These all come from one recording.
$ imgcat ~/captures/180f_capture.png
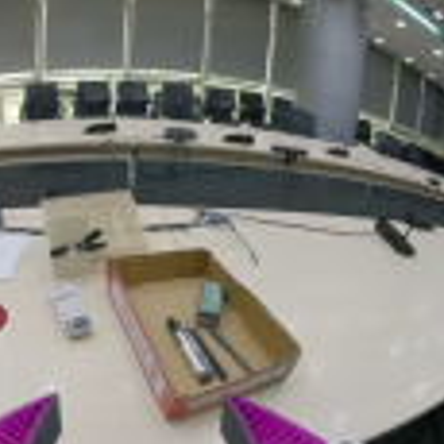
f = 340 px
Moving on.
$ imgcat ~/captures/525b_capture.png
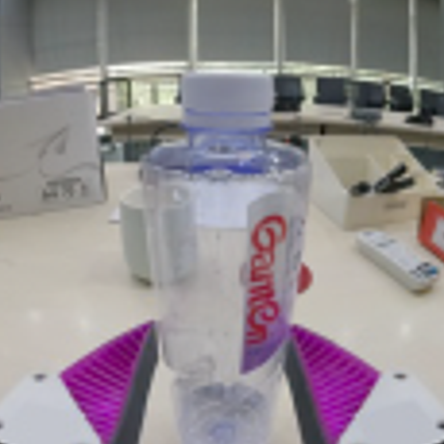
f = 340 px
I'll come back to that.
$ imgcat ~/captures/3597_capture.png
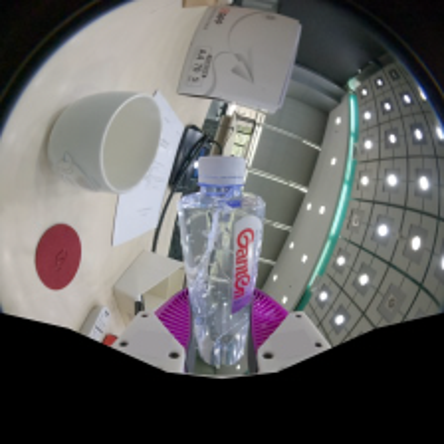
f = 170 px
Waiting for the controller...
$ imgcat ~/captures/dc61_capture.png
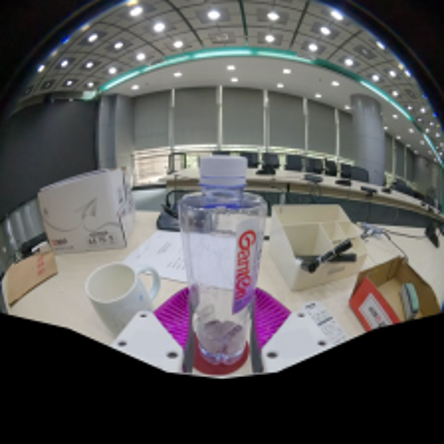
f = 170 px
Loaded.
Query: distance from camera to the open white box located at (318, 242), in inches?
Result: about 14.6 in
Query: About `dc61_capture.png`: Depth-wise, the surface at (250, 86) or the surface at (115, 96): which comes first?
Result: the surface at (115, 96)
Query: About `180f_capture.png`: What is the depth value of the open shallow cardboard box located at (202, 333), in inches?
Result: about 23.3 in
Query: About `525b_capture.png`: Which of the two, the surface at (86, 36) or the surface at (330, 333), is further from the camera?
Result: the surface at (86, 36)
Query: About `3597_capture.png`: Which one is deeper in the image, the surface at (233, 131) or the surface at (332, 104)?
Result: the surface at (332, 104)
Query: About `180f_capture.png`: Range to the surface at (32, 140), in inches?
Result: about 70.1 in
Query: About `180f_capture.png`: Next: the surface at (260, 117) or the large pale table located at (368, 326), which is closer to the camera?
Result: the large pale table located at (368, 326)
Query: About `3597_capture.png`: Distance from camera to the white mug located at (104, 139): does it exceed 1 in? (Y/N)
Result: Y
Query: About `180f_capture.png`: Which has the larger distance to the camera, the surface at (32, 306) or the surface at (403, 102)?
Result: the surface at (403, 102)
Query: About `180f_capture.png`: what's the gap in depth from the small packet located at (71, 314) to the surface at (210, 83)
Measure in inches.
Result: about 204.8 in
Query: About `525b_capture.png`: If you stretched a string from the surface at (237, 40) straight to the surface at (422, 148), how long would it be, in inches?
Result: about 152.2 in
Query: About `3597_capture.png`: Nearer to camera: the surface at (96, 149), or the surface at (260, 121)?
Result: the surface at (96, 149)
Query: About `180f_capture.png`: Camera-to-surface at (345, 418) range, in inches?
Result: about 18.4 in
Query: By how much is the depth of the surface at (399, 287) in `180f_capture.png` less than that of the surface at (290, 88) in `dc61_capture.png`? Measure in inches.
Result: 102.3 in
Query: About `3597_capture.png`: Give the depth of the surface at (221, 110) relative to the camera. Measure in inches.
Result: about 160.5 in
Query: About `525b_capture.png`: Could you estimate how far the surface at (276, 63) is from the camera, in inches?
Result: about 195.2 in
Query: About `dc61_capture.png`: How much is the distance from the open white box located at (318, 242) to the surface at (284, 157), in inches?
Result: about 205.2 in
